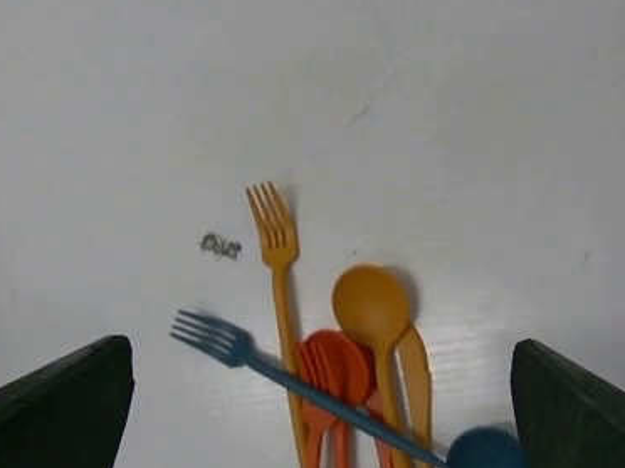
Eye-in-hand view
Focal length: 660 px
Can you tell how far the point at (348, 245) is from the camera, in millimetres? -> Its depth is about 360 mm.
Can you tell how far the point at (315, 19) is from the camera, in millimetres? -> Its depth is about 391 mm.
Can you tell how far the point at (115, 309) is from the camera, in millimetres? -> Its depth is about 427 mm.
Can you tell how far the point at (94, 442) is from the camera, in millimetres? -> Its depth is about 128 mm.
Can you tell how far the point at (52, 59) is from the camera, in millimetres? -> Its depth is about 486 mm.
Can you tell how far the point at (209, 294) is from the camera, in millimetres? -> Its depth is about 396 mm.
